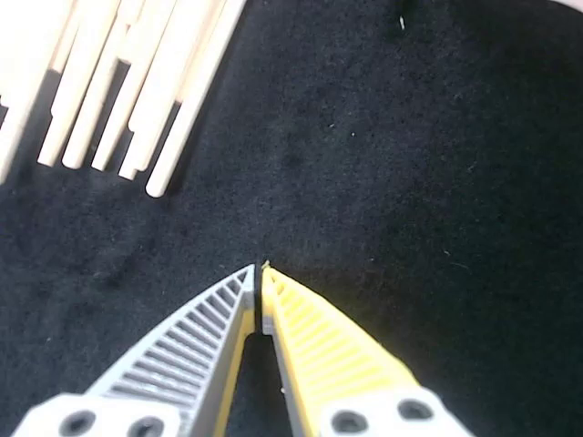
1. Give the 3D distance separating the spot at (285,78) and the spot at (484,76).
About 6.9 cm.
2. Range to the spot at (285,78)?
About 15.2 cm.
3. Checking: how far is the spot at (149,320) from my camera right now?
About 15.4 cm.
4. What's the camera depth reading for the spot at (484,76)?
About 14.5 cm.
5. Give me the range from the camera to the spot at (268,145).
About 15.2 cm.
